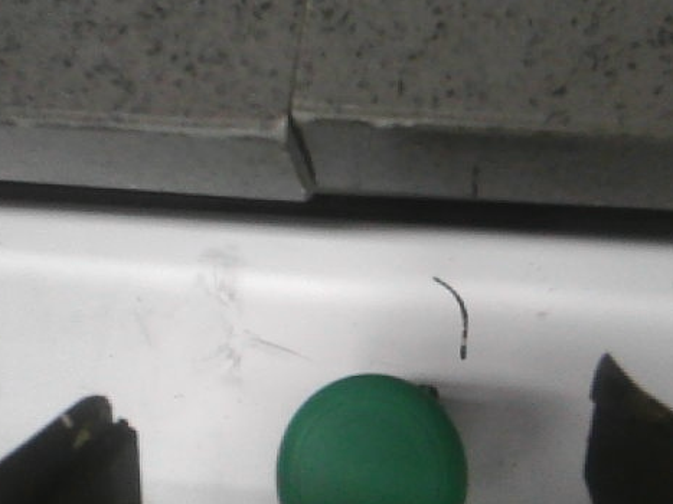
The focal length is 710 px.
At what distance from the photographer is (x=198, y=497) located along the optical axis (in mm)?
214

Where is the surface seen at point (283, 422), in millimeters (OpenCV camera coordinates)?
(-16, 53, 220)

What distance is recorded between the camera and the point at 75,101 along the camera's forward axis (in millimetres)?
150

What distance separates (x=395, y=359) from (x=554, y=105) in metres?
0.11

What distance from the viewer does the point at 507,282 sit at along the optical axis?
0.23 metres

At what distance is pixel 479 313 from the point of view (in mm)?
223

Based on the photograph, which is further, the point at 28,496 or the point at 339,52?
the point at 339,52

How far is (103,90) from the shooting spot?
0.494 feet

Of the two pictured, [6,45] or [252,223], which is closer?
[6,45]

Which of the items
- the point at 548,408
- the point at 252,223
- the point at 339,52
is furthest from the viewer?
the point at 252,223

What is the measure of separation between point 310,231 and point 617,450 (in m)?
0.15

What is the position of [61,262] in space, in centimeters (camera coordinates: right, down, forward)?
(-9.4, 0.4, 24.3)

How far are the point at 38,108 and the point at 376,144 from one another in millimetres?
72

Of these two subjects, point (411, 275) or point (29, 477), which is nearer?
point (29, 477)

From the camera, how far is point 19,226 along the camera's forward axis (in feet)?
0.82

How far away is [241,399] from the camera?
0.733 ft

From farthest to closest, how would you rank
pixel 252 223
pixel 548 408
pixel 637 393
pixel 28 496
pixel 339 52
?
pixel 252 223, pixel 548 408, pixel 339 52, pixel 637 393, pixel 28 496

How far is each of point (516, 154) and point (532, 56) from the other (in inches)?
0.79

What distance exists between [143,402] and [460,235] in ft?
0.38

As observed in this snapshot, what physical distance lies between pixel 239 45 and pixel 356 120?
31 millimetres

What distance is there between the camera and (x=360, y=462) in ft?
0.47

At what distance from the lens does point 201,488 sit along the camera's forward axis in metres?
0.21

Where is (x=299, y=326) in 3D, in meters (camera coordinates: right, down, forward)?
(-0.012, 0.024, 0.229)
